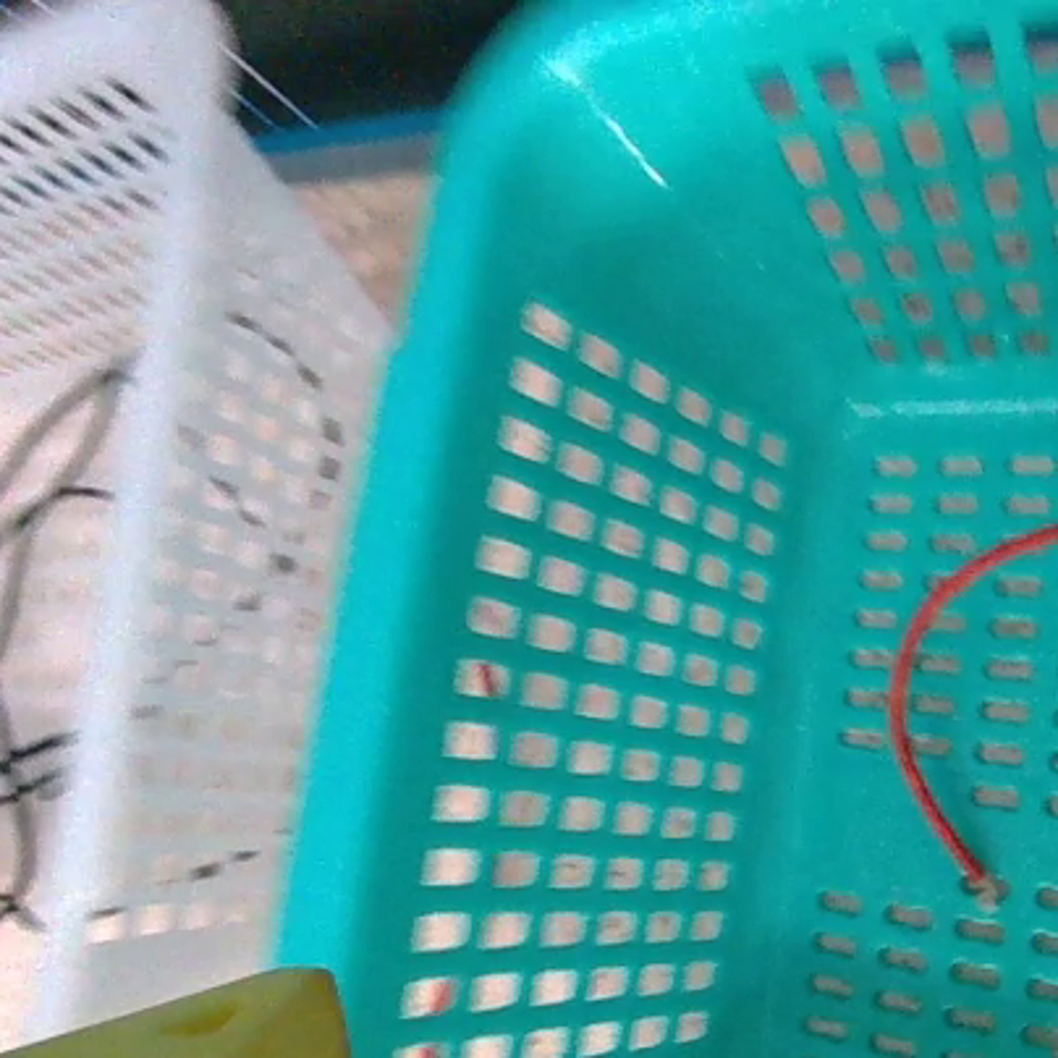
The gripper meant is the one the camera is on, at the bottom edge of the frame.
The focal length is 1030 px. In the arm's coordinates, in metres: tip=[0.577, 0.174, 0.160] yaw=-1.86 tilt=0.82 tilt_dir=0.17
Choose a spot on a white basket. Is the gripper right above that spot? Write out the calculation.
White basket: at (61, 208)
Going straight down, the gripper lands at: (981, 956)
Gap right in the image: about -0.234 m
Gap up in the image: about 0.211 m
Image right, in the arm's axes = (cos(yaw), sin(yaw)) = (cos(-1.86), sin(-1.86)) = (-0.285, -0.958)
Image up, in the arm's axes = (-sin(yaw), cos(yaw)) = (0.958, -0.285)
Move = gap right * image right + gap up * image up = -0.234 * (-0.285, -0.958) + 0.211 * (0.958, -0.285) = (0.269, 0.164) m
New position = tip + move = (0.577, 0.174) + (0.269, 0.164) = (0.846, 0.338) m
Length of the move = sqrt(0.269^2 + 0.164^2) = 0.315 m
Lined up (within 0.02 m)? 0.315 >= 0.02, so no
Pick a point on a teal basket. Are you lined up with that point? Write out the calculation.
Teal basket: at (800, 302)
Going straight down, the gripper lands at: (981, 956)
Gap right in the image: about -0.016 m
Gap up in the image: about 0.129 m
Image right, in the arm's axes = (cos(yaw), sin(yaw)) = (cos(-1.86), sin(-1.86)) = (-0.285, -0.958)
Image up, in the arm's axes = (-sin(yaw), cos(yaw)) = (0.958, -0.285)
Move = gap right * image right + gap up * image up = -0.016 * (-0.285, -0.958) + 0.129 * (0.958, -0.285) = (0.128, -0.021) m
New position = tip + move = (0.577, 0.174) + (0.128, -0.021) = (0.705, 0.153) m
Length of the move = sqrt(0.128^2 + (-0.021)^2) = 0.130 m
Lined up (within 0.02 m)? 0.130 >= 0.02, so no
